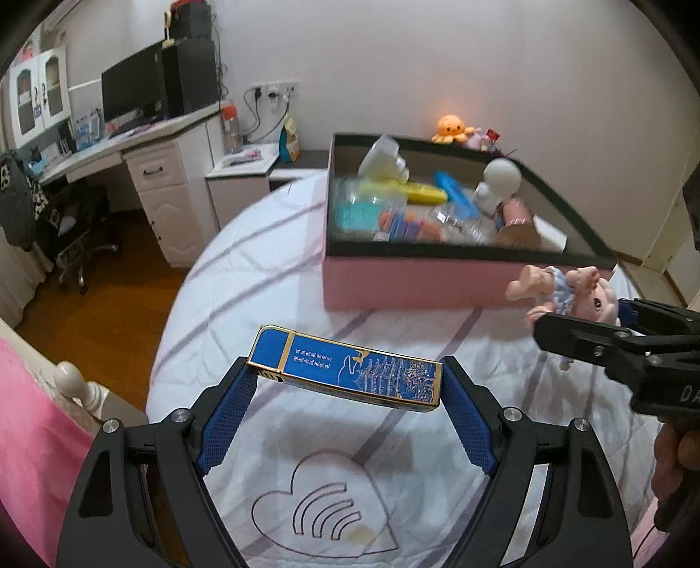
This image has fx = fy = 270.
Question: Which is nearest the camera out of the spot at pixel (x=191, y=430) and the spot at pixel (x=137, y=275)? Tell me briefly.
Answer: Closer: the spot at pixel (x=191, y=430)

Question: At what distance from the camera does the spot at pixel (x=284, y=129) appear in meters? Tell me briefly.
Answer: 1.058 meters or so.

Question: Give me the range from the camera to the spot at pixel (x=463, y=322). (in meters) Tell me briefly.
Answer: Roughly 0.181 meters from the viewpoint.

Question: How far apart are the spot at pixel (x=432, y=352) and the spot at pixel (x=463, y=322) in real space, point to point in meters? Tell me briefly.
Answer: That's roughly 0.038 meters.

Question: What is the depth value of the spot at pixel (x=432, y=352) in meters? Tell me briefly.
Answer: Roughly 0.163 meters from the viewpoint.

Question: Let me know the depth of the spot at pixel (x=355, y=449). (in meters) Tell me briefly.
Answer: 0.120 meters, roughly.

